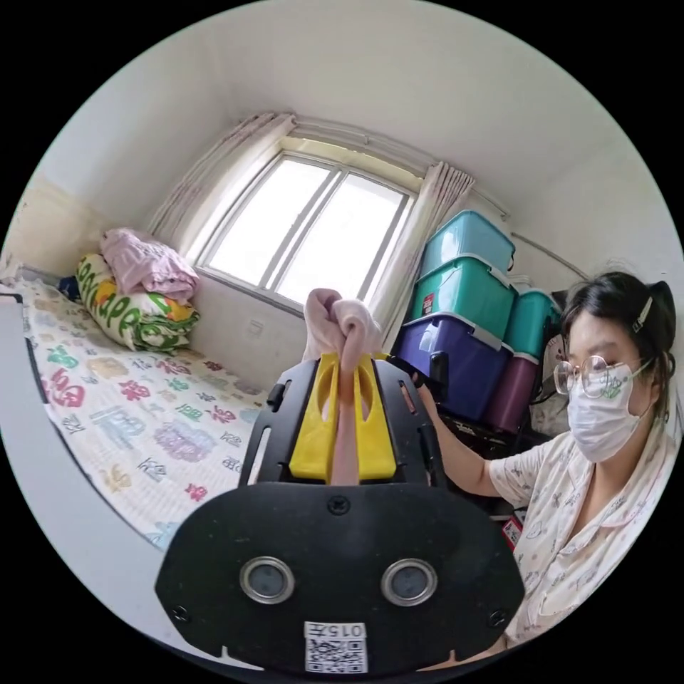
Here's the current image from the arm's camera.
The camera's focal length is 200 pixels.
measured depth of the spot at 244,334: 1.28 metres
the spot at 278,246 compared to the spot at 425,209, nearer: the spot at 425,209
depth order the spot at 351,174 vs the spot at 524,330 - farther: the spot at 351,174
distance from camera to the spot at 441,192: 1.33 metres
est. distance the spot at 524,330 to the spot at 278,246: 1.83 metres
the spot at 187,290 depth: 1.07 metres
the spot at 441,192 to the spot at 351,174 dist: 0.95 metres
